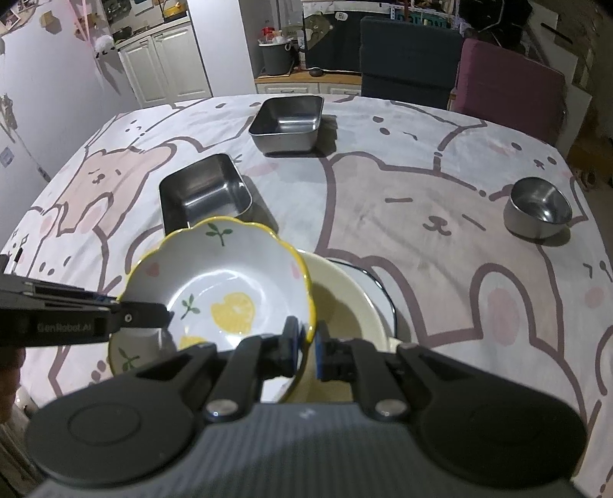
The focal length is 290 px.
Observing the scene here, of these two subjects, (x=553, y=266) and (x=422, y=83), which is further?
(x=422, y=83)

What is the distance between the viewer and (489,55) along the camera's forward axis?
105.1cm

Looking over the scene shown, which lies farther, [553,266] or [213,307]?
[553,266]

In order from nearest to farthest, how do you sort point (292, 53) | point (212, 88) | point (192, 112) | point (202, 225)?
point (202, 225)
point (192, 112)
point (292, 53)
point (212, 88)

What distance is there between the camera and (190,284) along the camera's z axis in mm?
197

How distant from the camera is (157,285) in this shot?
0.615 ft

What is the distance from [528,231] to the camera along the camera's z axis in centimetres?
27.4

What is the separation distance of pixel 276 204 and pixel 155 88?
2.730 metres

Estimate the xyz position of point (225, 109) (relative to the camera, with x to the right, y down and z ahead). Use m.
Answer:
(-0.175, -0.323, 0.528)

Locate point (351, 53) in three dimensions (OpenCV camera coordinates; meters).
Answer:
(0.309, -1.458, 1.592)

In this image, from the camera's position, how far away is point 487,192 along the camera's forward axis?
1.102 feet

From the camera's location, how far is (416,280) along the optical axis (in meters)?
0.273

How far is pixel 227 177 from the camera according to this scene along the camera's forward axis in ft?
1.220

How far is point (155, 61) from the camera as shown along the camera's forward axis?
5.937ft

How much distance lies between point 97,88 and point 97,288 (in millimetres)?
1072

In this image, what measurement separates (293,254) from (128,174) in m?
0.460

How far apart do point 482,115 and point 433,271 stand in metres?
1.731
